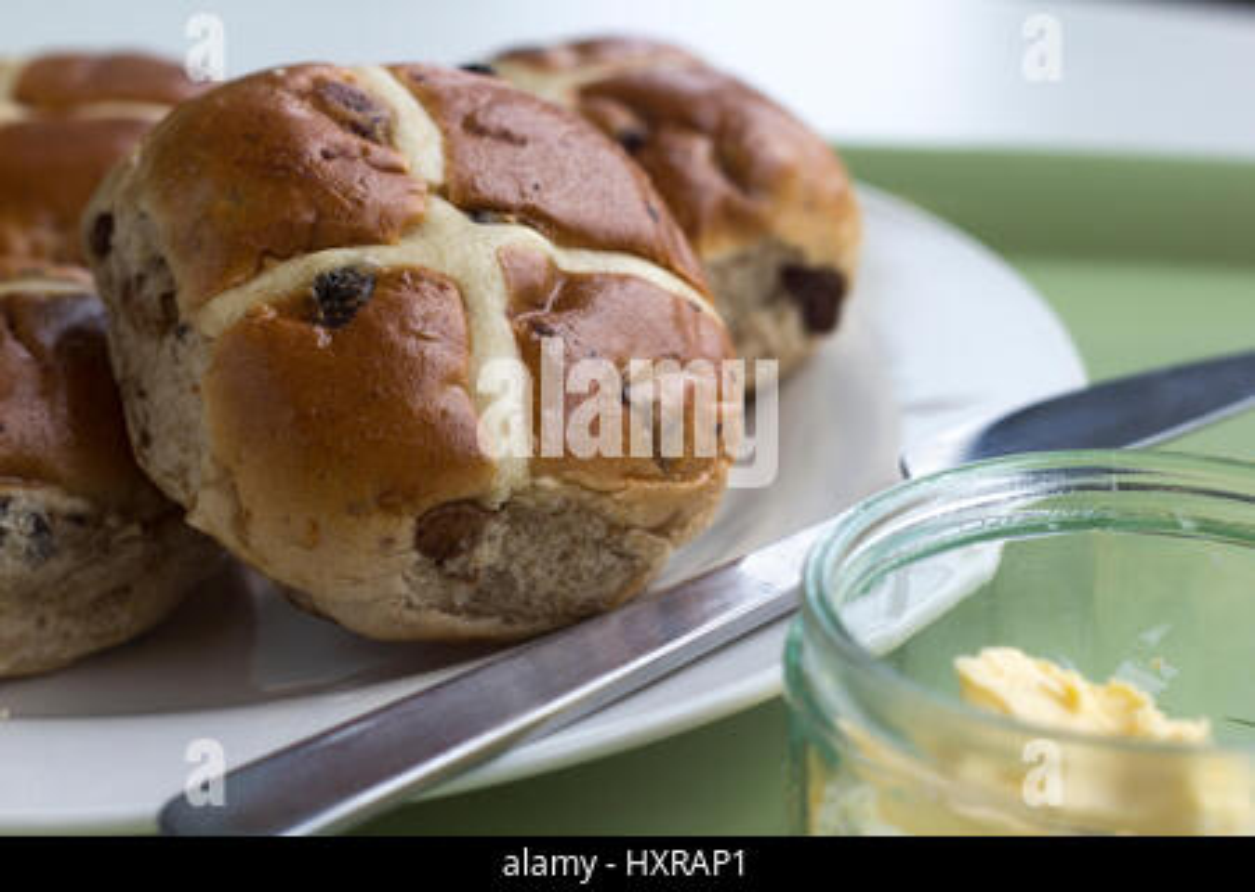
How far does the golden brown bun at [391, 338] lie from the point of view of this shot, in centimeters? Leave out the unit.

34.7

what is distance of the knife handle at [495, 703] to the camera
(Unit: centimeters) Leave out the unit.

33.2

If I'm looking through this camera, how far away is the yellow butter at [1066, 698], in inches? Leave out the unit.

11.8

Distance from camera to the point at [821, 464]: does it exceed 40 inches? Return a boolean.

False

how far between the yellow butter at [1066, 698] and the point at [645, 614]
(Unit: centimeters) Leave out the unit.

7.3

